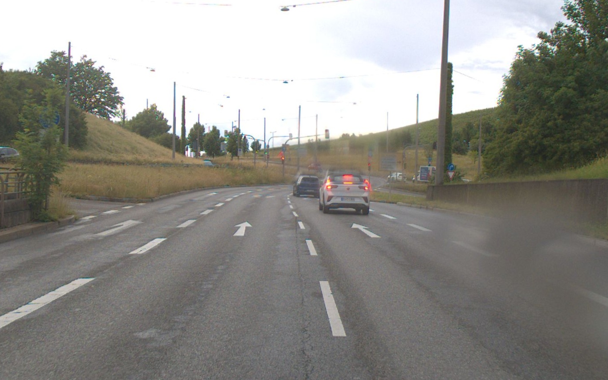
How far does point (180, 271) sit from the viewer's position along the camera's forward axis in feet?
34.5

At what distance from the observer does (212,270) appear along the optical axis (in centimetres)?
1054

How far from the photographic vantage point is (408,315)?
7.58 metres

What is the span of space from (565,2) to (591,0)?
1334mm

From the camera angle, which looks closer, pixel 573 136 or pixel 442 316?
pixel 442 316

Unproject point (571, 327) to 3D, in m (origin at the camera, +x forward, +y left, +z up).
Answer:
(7.04, -2.58, -1.26)

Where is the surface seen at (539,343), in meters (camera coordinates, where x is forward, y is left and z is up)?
(6.39, -2.06, -1.28)

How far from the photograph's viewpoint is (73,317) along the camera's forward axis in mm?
7125

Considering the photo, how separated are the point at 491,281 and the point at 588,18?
82.8ft

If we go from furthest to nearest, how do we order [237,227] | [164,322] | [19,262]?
[237,227] > [19,262] > [164,322]

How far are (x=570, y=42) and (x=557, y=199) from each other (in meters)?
13.2

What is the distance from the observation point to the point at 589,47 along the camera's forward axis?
35.9 m

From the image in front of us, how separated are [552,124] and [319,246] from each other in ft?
63.7

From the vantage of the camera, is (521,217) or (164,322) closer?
(164,322)

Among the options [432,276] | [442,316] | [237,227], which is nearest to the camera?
[442,316]

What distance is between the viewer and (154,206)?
28026 mm

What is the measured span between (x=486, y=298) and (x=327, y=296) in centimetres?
186

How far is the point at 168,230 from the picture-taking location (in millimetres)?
17790

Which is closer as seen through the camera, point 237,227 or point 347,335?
point 347,335

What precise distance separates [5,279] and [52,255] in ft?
7.94

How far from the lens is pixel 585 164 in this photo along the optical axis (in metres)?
24.8

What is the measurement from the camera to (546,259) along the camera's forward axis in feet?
40.2

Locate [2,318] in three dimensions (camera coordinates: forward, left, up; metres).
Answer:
(7.06, 2.97, -1.21)
